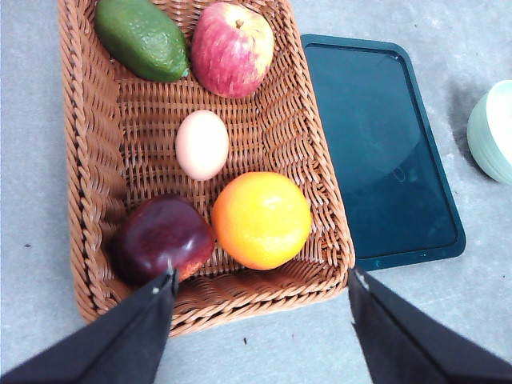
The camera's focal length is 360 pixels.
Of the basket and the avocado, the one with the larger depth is the avocado.
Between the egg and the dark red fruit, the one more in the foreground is the dark red fruit.
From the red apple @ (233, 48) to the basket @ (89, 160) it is 140 mm.
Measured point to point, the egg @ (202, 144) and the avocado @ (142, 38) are 95 mm apart.
